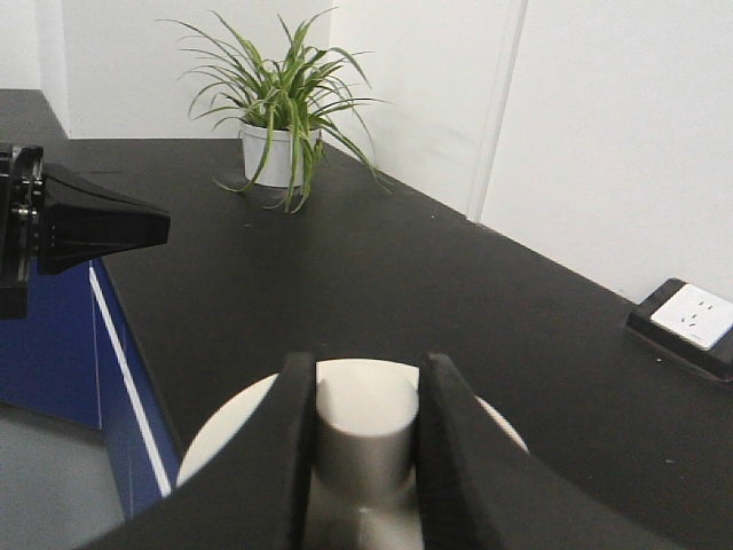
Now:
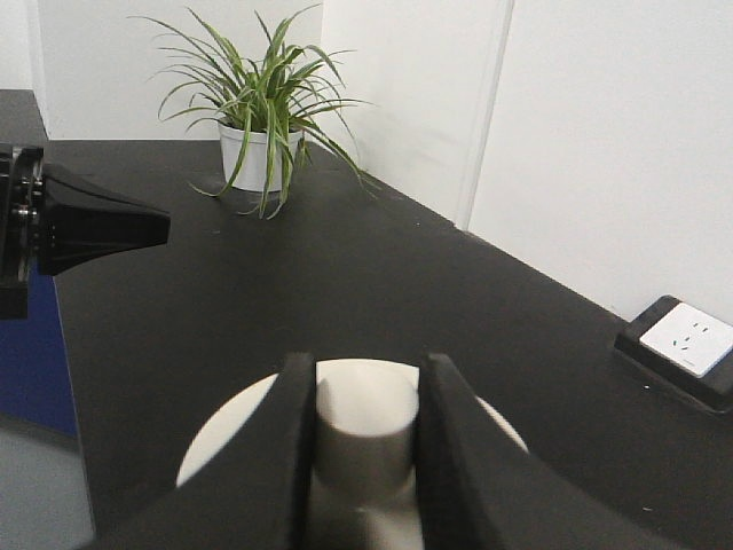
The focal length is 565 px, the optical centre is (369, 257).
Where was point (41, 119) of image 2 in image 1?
[55, 118]
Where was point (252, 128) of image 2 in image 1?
[274, 127]
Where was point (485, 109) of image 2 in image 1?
[497, 107]
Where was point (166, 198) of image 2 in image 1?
[194, 193]
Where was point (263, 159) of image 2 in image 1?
[287, 156]
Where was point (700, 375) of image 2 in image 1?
[707, 347]
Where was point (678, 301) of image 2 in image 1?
[684, 283]
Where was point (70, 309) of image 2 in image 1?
[127, 294]
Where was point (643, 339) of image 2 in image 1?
[653, 318]
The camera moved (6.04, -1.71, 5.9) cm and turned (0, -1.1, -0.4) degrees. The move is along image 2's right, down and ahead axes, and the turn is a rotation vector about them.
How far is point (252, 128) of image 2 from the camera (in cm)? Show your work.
Same point in image 1: (274, 127)
Lens distortion: small
Corrected for the turn = (274, 127) rotated by (0, 1.1, 0.4) degrees = (286, 127)
Disparity in x = 286 − 252 = 34 px
Pixels from centre = 286 − 369 = -83 px
Depth = (focal length × move right − pixels from centre × move ahead) ÷ disparity = (565 × 6.04 − (-83) × 5.9) ÷ 34 = (3412.6 − (-489.7)) ÷ 34 = 3902.3 ÷ 34 = 114.8 cm
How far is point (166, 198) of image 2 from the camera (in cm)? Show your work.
Same point in image 1: (194, 193)
Lens distortion: small
Corrected for the turn = (194, 193) rotated by (0, 1.1, 0.4) degrees = (206, 192)
Disparity in x = 206 − 166 = 40 px
Pixels from centre = 206 − 369 = -163 px
Depth = (focal length × move right − pixels from centre × move ahead) ÷ disparity = (565 × 6.04 − (-163) × 5.9) ÷ 40 = (3412.6 − (-961.7)) ÷ 40 = 4374.3 ÷ 40 = 109.4 cm
